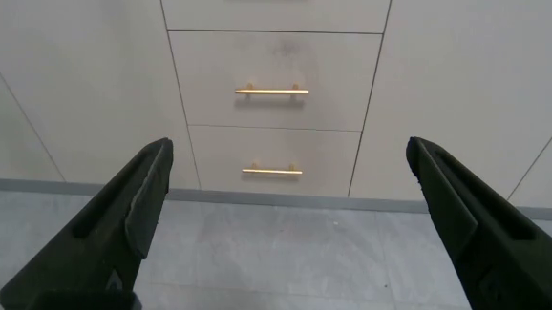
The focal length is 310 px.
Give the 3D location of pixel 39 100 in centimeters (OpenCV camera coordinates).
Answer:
(-59.3, -13.7, 76.1)

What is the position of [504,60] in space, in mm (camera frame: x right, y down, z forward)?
(475, -197, 653)

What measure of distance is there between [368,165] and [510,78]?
0.371 m

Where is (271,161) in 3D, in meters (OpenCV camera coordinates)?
(-0.013, 0.018, 0.862)

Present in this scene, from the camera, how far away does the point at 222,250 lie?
2.867ft

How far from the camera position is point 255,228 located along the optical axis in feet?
3.002

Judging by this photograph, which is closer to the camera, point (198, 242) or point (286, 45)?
point (286, 45)

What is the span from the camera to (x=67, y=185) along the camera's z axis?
3.287ft

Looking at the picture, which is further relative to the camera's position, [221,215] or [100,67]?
[221,215]

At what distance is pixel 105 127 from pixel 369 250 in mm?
796

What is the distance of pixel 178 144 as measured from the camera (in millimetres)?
834

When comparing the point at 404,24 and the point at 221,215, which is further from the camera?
the point at 221,215

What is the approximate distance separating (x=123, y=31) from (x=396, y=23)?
1.791 feet

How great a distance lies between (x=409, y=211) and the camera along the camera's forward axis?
0.960 metres

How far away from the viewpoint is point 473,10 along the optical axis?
0.588m

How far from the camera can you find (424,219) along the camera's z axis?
0.947 metres

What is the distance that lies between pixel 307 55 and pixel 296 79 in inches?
2.35

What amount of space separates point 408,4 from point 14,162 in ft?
3.747

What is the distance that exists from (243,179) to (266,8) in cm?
49.2

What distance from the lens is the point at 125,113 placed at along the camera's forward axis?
770 mm

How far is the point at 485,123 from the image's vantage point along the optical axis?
0.767m
